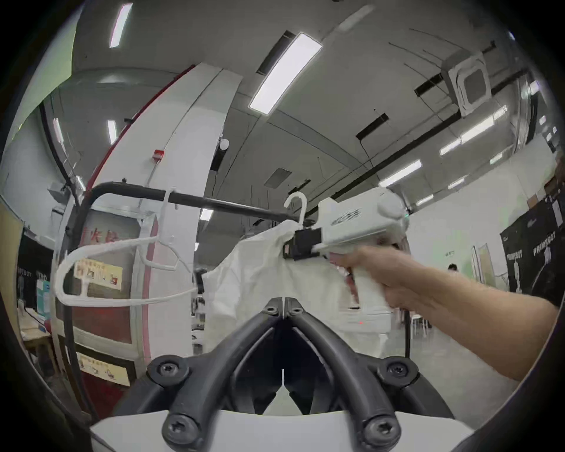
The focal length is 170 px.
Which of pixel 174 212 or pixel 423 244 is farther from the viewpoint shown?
pixel 423 244

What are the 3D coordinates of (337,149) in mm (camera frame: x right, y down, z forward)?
(1496, -2120, 4125)

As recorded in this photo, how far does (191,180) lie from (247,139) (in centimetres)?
246.2

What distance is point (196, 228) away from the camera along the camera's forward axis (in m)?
1.16

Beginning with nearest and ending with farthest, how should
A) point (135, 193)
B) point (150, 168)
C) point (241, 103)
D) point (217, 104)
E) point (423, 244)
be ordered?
point (135, 193)
point (150, 168)
point (217, 104)
point (241, 103)
point (423, 244)

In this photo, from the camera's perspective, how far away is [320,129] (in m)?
3.52

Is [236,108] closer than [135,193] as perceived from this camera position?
No

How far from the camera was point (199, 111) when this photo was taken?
5.129ft

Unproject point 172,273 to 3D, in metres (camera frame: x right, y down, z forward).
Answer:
(-0.732, 0.310, 0.930)

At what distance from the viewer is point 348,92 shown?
2.57 metres

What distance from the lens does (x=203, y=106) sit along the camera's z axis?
1.62 meters

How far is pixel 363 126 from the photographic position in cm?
330.4

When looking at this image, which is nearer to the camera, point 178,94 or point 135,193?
point 135,193

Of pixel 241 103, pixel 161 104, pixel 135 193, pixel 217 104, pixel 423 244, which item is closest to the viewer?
pixel 135 193

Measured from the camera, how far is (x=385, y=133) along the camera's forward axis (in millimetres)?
3318

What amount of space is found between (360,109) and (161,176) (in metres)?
3.92

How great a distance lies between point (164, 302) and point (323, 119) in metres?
4.16

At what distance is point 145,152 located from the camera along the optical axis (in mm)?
1047

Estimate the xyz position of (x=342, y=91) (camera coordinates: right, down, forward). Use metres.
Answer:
(1.213, -2.767, 2.575)

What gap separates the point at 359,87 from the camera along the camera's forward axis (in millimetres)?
2417

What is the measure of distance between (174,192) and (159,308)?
0.97m

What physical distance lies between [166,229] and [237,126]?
2.97 m

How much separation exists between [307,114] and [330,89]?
770 millimetres
